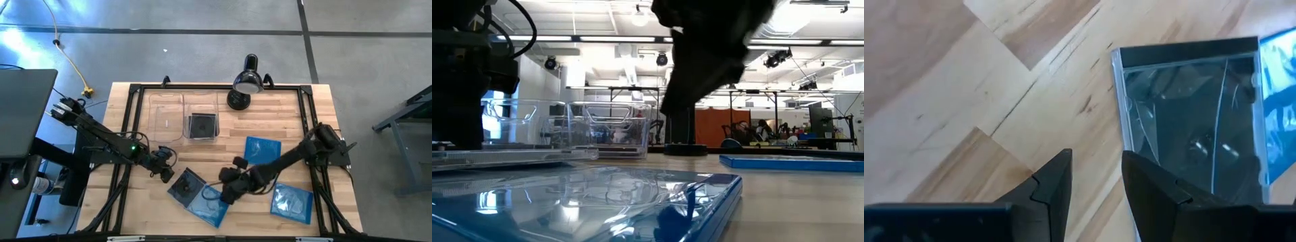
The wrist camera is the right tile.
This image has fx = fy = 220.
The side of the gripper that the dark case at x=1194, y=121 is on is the right.
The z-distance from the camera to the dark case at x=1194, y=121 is 165 mm.
